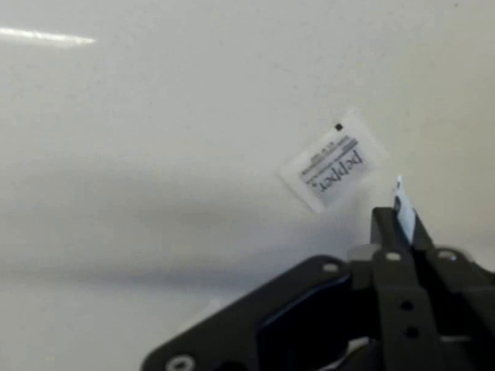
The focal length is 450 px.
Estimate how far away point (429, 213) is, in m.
0.199
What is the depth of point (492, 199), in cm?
20.0
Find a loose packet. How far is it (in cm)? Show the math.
Position in the image: (334, 166)
Endpoints: (296, 196), (371, 133)
Apparent size = sqrt((371 - 296)^2 + (196 - 133)^2) = 98 px
True size ≈ 4.1 cm
Depth = focal length * true size / apparent size = 450 * 4.1 / 98 = 18.8 cm
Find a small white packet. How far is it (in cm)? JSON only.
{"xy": [405, 211], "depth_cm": 16.0}
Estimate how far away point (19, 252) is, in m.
0.183
